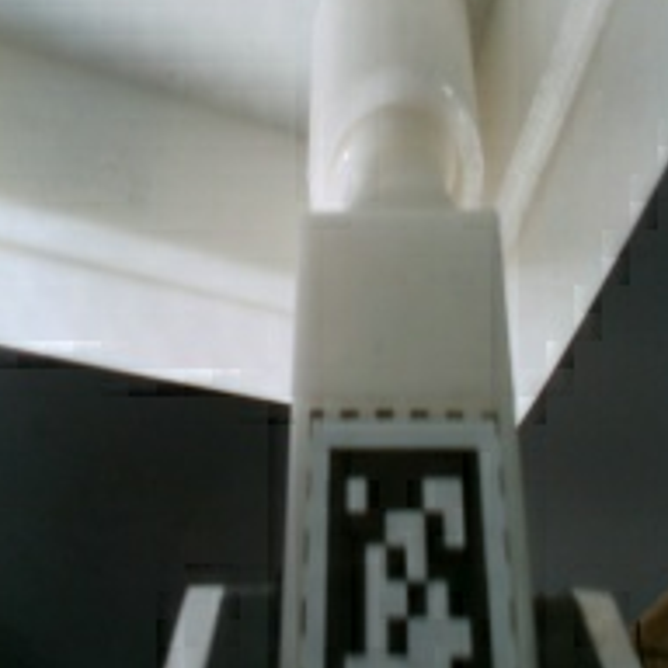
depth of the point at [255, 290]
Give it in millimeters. Approximately 119mm.
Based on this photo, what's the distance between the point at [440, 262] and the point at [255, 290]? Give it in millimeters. Approximately 54mm.
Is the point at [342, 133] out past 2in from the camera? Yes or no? Yes.
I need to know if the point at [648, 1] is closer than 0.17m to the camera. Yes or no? Yes.
